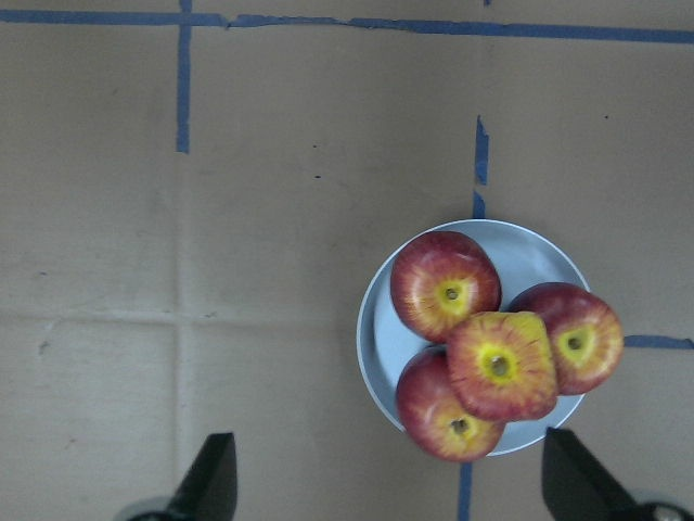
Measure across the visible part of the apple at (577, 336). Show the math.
True size ≈ 7.3 cm
Edges: (545, 282), (603, 380)
Size in pixels = √((603 − 545)² + (380 − 282)²) = 114 px
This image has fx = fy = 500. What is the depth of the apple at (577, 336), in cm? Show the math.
Depth = focal length × true size / size in pixels = 500 × 7.3 / 114 = 32.0 cm
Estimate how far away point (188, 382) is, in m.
0.410
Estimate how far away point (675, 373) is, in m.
0.396
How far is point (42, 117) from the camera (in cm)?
39.8
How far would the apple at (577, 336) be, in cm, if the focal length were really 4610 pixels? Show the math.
Depth = focal length × true size / size in pixels = 4610 × 7.3 / 114 = 295.2 cm
